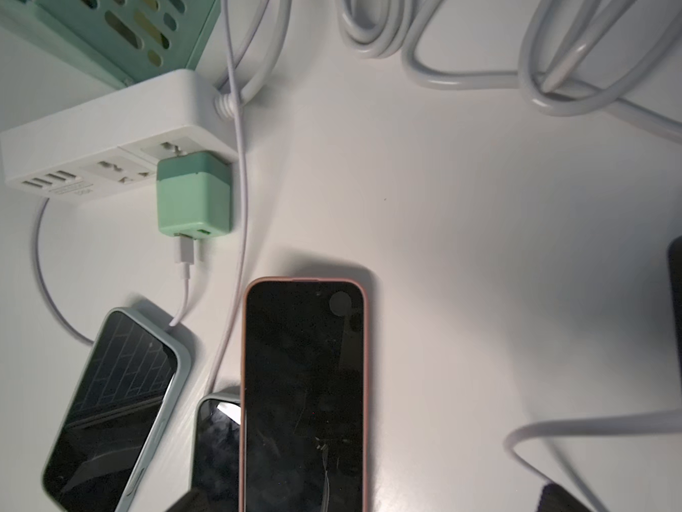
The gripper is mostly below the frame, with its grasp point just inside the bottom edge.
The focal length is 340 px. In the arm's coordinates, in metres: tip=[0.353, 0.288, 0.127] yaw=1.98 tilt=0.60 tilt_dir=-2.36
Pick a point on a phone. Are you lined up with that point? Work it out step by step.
Phone: at (304, 321)
Spot straight below the gripper: (408, 412)
Offset right in the picture ≈ -0.059 m
Offset up in the picture ≈ 0.050 m
Picture right, in the arm's axes = (cos(yaw), sin(yaw)) = (cos(1.98), sin(1.98)) = (-0.398, 0.917)
Picture up, in the arm's axes = (-sin(yaw), cos(yaw)) = (-0.917, -0.398)
Move = offset right × picture right + offset up × picture up = -0.059 × (-0.398, 0.917) + 0.050 × (-0.917, -0.398) = (-0.022, -0.074) m
New position = tip + move = (0.353, 0.288) + (-0.022, -0.074) = (0.331, 0.214) m
Length of the move = √((-0.022)² + (-0.074)²) = 0.077 m
Lined up (within 0.02 m)? 0.077 ≥ 0.02, so no
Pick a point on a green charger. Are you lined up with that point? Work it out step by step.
Green charger: at (196, 175)
Spot straight below the gripper: (408, 412)
Offset right in the picture ≈ -0.129 m
Offset up in the picture ≈ 0.134 m
Picture right, in the arm's axes = (cos(yaw), sin(yaw)) = (cos(1.98), sin(1.98)) = (-0.398, 0.917)
Picture up, in the arm's axes = (-sin(yaw), cos(yaw)) = (-0.917, -0.398)
Move = offset right × picture right + offset up × picture up = -0.129 × (-0.398, 0.917) + 0.134 × (-0.917, -0.398) = (-0.072, -0.172) m
New position = tip + move = (0.353, 0.288) + (-0.072, -0.172) = (0.281, 0.116) m
Length of the move = √((-0.072)² + (-0.172)²) = 0.186 m
Lined up (within 0.02 m)? 0.186 ≥ 0.02, so no
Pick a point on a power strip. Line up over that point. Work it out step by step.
Power strip: at (85, 154)
Spot straight below the gripper: (408, 412)
Offset right in the picture ≈ -0.196 m
Offset up in the picture ≈ 0.146 m
Picture right, in the arm's axes = (cos(yaw), sin(yaw)) = (cos(1.98), sin(1.98)) = (-0.398, 0.917)
Picture up, in the arm's axes = (-sin(yaw), cos(yaw)) = (-0.917, -0.398)
Move = offset right × picture right + offset up × picture up = -0.196 × (-0.398, 0.917) + 0.146 × (-0.917, -0.398) = (-0.056, -0.238) m
New position = tip + move = (0.353, 0.288) + (-0.056, -0.238) = (0.297, 0.050) m
Length of the move = √((-0.056)² + (-0.238)²) = 0.244 m
Lined up before the move (within 0.02 m)? 0.244 ≥ 0.02, so no
